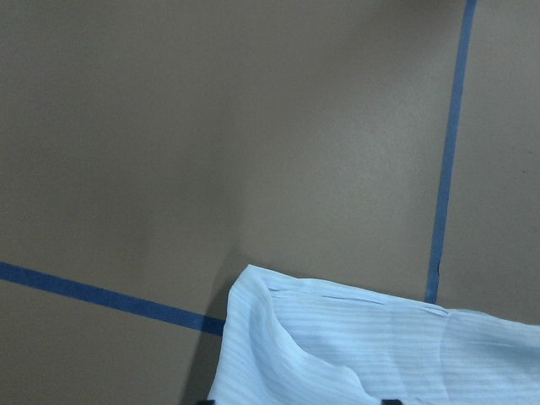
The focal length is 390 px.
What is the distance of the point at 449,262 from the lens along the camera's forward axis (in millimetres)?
302

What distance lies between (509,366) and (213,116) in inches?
11.24

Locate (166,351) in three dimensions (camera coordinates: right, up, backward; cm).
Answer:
(-6.6, -9.3, -24.8)

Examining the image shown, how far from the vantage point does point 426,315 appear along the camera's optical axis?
28.9cm

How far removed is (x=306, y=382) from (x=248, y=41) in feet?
0.819

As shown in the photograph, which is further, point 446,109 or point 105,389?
point 446,109

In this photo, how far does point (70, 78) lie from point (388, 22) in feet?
0.848

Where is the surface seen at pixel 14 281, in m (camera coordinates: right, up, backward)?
(-0.155, -0.047, -0.238)

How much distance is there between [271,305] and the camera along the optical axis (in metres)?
0.261

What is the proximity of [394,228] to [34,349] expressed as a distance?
25.4 cm

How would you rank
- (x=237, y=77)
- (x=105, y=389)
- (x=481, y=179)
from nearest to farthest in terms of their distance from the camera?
(x=105, y=389), (x=237, y=77), (x=481, y=179)

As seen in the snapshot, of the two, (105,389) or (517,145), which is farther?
(517,145)

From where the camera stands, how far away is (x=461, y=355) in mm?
286

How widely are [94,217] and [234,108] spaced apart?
0.406ft

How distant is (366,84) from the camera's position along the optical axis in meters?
0.319

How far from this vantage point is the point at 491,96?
344 millimetres

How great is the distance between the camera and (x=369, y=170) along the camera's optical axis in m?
0.304

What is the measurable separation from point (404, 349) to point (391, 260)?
0.063 metres

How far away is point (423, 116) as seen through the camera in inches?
12.76

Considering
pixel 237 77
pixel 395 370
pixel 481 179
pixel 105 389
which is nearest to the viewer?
pixel 105 389

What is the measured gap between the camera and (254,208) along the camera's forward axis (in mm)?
279

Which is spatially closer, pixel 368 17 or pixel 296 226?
pixel 296 226

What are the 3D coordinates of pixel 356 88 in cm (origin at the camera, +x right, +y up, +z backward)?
(6.9, 9.4, -31.6)
